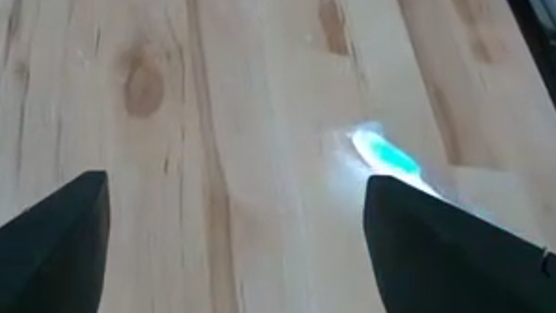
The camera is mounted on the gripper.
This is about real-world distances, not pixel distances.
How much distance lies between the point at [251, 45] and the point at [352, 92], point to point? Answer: about 55mm
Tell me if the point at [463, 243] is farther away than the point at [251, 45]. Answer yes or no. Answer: no
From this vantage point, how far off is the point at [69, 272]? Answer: about 79mm
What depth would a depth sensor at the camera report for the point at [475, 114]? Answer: about 336mm
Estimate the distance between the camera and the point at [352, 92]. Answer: about 302mm
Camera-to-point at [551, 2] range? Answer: about 2332mm
